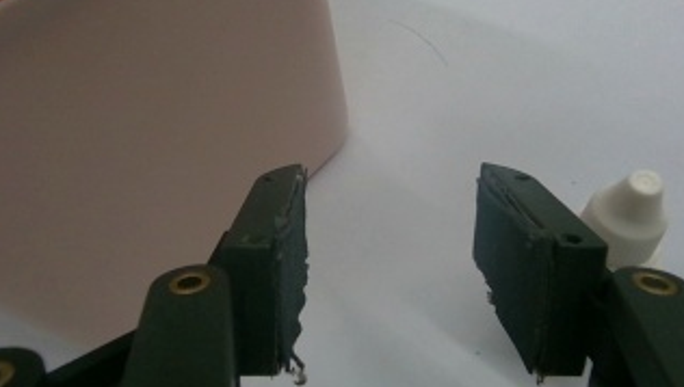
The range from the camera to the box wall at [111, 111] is 0.12 m.
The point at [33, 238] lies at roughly 0.13 m from the camera.
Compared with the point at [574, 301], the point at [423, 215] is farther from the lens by 0.12 m.
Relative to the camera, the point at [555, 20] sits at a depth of 0.25 m.
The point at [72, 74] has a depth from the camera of 0.11 m.
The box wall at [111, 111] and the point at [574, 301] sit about 0.12 m from each other.
